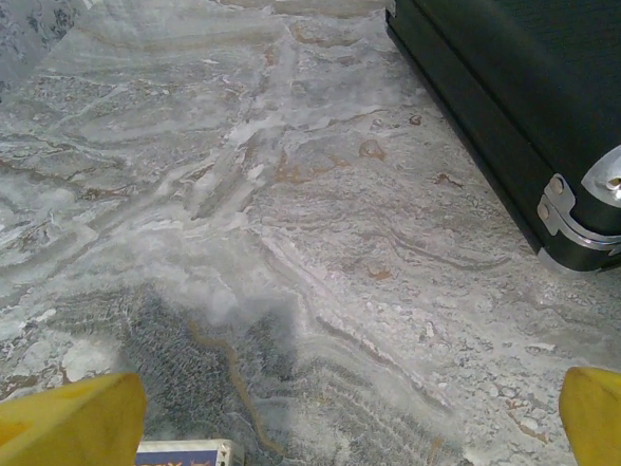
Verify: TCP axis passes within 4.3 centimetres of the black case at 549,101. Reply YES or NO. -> NO.
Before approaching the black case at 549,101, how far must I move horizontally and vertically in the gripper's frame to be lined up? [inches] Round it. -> right: 3 / up: 2
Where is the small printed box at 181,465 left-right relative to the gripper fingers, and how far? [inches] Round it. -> left: 2
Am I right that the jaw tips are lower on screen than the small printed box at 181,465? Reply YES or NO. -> NO.
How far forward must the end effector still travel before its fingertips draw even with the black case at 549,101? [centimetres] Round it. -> 8
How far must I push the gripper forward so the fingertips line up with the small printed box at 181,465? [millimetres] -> 9
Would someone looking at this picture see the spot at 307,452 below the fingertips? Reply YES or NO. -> YES.
